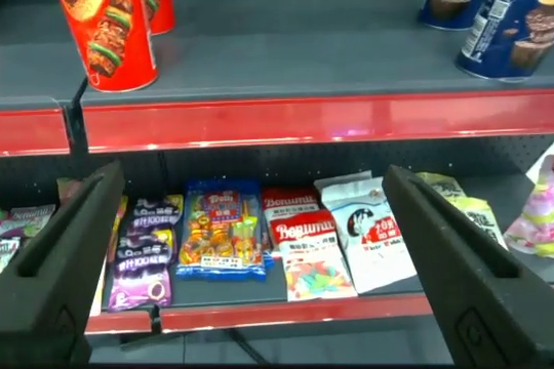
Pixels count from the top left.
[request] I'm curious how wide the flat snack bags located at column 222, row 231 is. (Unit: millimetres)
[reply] 153 millimetres
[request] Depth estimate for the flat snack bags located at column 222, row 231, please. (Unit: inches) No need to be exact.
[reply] 26 inches
